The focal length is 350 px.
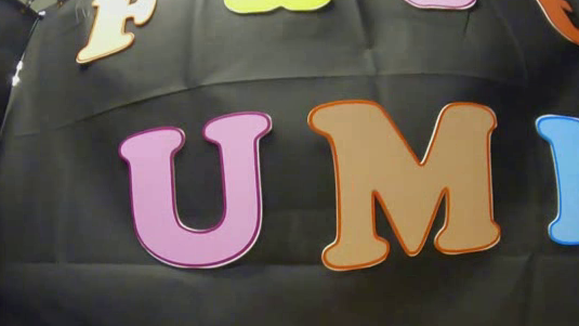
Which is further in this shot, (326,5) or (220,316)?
(326,5)

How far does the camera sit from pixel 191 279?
56.1 centimetres

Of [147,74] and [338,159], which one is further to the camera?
[147,74]

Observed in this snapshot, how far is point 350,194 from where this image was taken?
53.5 centimetres

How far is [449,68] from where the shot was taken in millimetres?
564

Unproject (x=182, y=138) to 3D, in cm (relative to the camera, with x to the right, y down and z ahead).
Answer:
(-19.1, -5.8, 60.7)

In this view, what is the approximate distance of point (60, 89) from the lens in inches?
27.60

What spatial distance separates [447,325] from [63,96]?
985mm

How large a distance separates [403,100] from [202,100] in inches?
13.88

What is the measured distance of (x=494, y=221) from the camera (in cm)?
50.7

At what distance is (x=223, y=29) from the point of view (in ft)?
2.186

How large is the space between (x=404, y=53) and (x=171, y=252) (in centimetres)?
60.2

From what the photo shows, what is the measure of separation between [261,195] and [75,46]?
68.9 centimetres

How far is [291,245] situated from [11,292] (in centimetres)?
73.0

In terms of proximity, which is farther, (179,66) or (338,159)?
(179,66)

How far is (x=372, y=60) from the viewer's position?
59.7 cm

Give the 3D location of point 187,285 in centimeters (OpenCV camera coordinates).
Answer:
(-18.4, 24.6, 56.0)

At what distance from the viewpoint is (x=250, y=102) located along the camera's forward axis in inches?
23.76

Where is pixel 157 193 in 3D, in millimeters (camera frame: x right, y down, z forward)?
(-242, 56, 597)

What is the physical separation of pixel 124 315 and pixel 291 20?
0.758m

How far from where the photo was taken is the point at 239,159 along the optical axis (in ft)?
1.903
